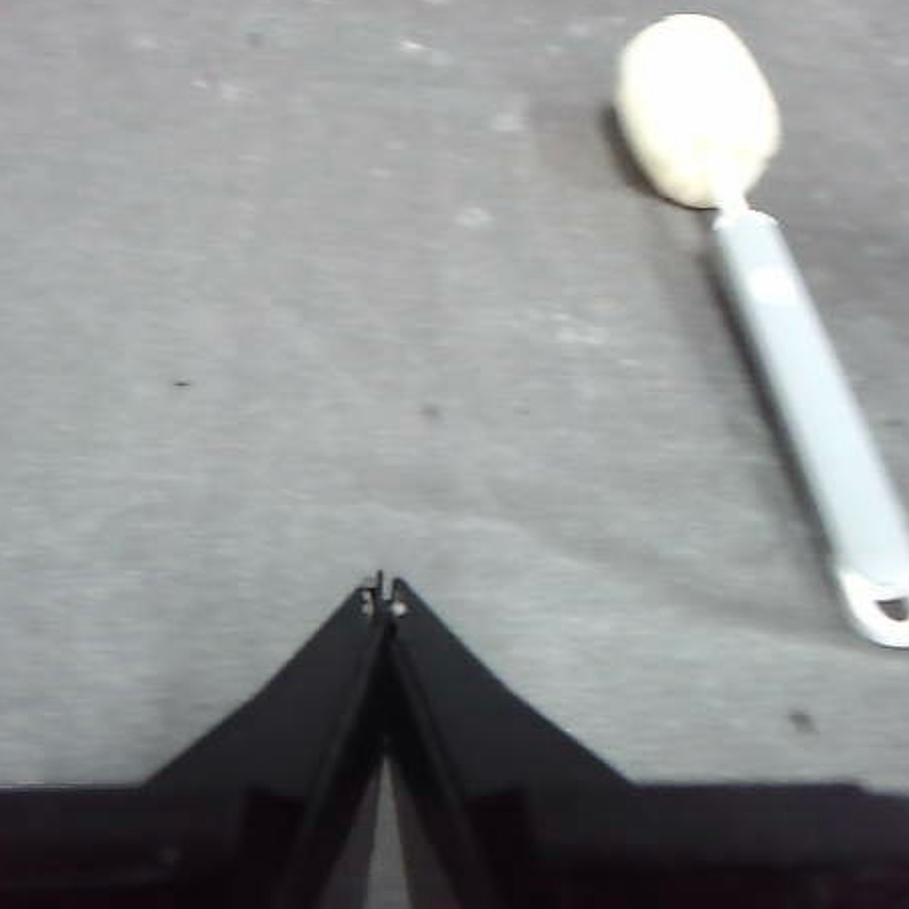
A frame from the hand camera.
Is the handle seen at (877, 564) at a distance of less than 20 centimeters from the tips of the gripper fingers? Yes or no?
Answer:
yes
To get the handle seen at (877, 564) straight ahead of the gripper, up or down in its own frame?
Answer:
down
